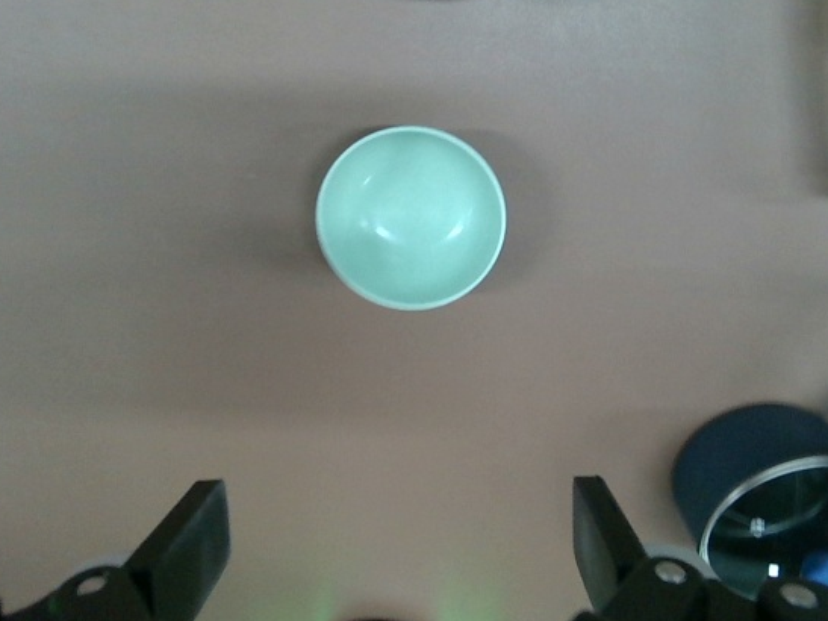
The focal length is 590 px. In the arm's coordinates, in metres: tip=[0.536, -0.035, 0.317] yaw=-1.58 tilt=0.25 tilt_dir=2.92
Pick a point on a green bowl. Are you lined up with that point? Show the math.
Green bowl: pixel (412, 200)
Spot straight below the gripper: (444, 206)
Offset right in the image ≈ -0.025 m
Offset up in the image ≈ 0.004 m
Image right, in the arm's axes = (cos(yaw), sin(yaw)) = (cos(-1.58), sin(-1.58)) = (-0.009, -1.000)
Image up, in the arm's axes = (-sin(yaw), cos(yaw)) = (1.000, -0.009)
Move = offset right · image right + offset up · image up = -0.025 · (-0.009, -1.000) + 0.004 · (1.000, -0.009) = (0.004, 0.025) m
Goal = tip + move = (0.536, -0.035) + (0.004, 0.025) = (0.540, -0.010) m
Length of the move = √(0.004² + 0.025²) = 0.025 m
Lined up (within 0.02 m)? 0.025 ≥ 0.02, so no
